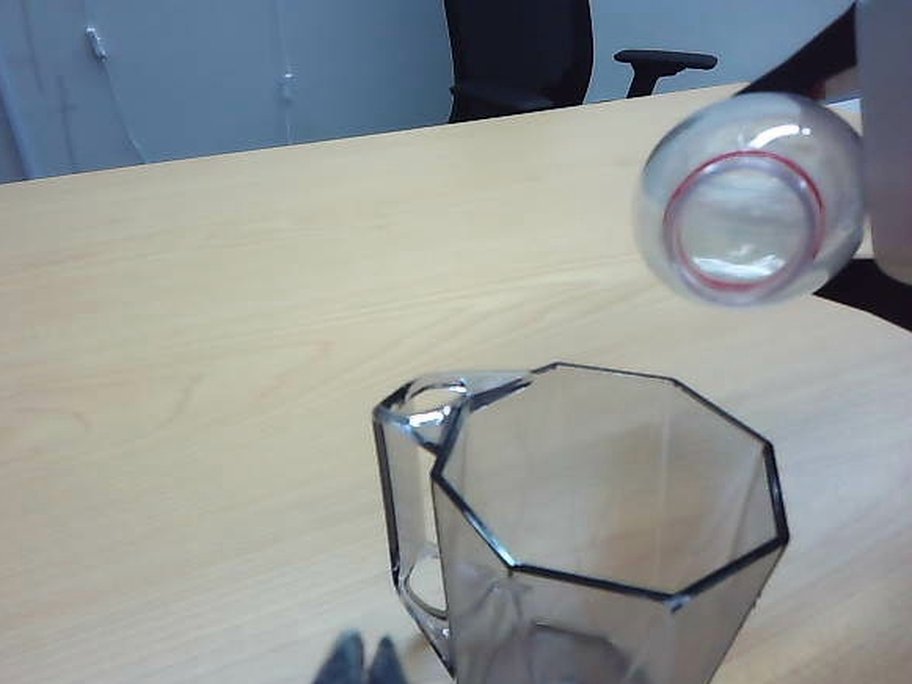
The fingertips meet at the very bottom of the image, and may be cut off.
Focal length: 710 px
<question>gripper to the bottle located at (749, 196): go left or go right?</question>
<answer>Pretty sure it's right.</answer>
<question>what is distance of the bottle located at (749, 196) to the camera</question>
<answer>About 0.160 metres.</answer>
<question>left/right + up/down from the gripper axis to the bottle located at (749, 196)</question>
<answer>Move the gripper 0.078 metres to the right and 0.037 metres up.</answer>
